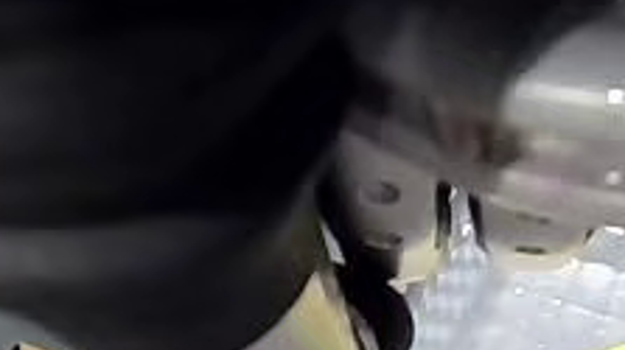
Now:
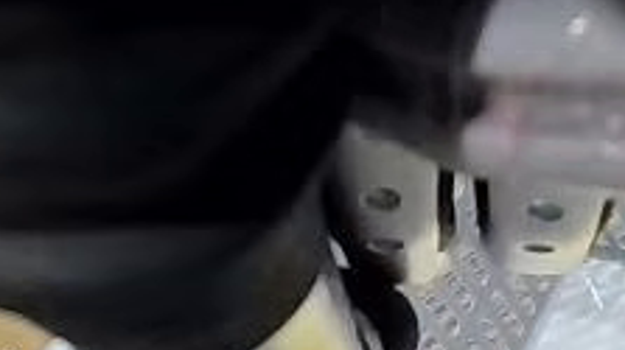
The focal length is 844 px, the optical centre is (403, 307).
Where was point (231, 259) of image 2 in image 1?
on the gripper
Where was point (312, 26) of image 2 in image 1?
on the gripper
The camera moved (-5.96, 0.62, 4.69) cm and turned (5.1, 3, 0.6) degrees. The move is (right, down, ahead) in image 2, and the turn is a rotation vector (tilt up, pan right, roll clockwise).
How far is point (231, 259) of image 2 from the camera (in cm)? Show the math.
Same point in image 1: it moves with the camera, so can't triangulate
Depth ~ 7.2 cm
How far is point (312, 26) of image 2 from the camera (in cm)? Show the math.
Same point in image 1: it moves with the camera, so can't triangulate
Depth ~ 6.3 cm
